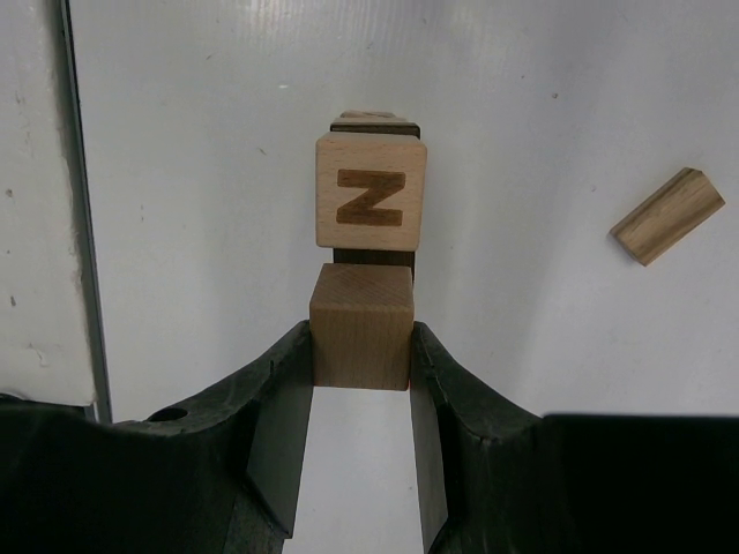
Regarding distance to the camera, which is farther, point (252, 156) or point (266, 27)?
point (252, 156)

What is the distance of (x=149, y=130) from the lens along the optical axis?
0.27m

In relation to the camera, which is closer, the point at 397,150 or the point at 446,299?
the point at 397,150

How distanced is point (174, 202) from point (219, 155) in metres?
0.04

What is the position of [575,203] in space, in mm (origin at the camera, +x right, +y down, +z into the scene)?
(126, -45, 291)

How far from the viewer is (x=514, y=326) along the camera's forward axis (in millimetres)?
324

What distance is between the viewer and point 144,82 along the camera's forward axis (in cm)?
26.3

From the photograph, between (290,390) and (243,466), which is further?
(290,390)

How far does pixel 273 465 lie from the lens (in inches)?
3.58

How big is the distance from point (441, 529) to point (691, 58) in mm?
301

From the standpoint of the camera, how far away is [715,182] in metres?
0.28

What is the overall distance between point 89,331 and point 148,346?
0.139ft

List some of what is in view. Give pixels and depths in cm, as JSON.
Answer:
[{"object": "lettered cube", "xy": [370, 191], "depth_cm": 12.4}]

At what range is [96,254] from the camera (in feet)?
1.00

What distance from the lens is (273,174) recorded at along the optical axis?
284 mm

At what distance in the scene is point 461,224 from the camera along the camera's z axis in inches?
11.65

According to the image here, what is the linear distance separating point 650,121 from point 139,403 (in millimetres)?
408

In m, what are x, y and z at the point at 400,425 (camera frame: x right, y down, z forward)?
(0.017, 0.119, 0.358)
